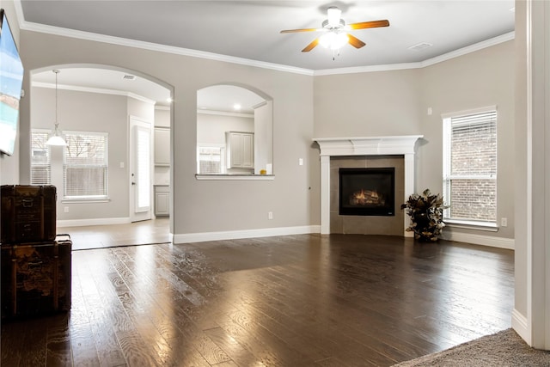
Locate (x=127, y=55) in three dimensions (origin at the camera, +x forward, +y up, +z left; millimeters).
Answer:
(5086, 1795, 2066)

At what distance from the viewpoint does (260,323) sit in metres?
2.32

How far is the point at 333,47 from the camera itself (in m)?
4.20

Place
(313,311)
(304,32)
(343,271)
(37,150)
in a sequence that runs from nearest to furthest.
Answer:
(313,311) → (343,271) → (304,32) → (37,150)

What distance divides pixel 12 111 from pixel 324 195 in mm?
4669

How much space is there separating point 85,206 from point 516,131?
7.94 m

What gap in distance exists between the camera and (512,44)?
488 cm

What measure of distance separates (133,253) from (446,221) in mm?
4667

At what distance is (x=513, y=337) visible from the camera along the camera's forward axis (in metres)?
2.09

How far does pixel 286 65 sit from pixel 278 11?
2.00m

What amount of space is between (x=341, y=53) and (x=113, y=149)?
214 inches

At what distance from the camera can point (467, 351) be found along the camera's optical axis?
1904 millimetres

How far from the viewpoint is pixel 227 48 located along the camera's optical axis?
17.7ft

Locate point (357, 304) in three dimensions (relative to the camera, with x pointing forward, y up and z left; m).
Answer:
(2.69, -0.90, -0.61)

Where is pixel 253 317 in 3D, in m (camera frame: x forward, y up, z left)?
(2.43, -0.90, 0.14)

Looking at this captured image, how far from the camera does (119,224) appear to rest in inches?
312

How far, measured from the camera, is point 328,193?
6441 mm

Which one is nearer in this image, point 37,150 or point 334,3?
point 334,3

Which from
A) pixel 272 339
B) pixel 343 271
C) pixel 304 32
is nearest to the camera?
pixel 272 339

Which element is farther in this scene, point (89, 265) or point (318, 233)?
point (318, 233)

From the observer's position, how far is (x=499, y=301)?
277 centimetres

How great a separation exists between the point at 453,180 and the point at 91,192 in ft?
23.6

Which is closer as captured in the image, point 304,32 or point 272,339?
point 272,339
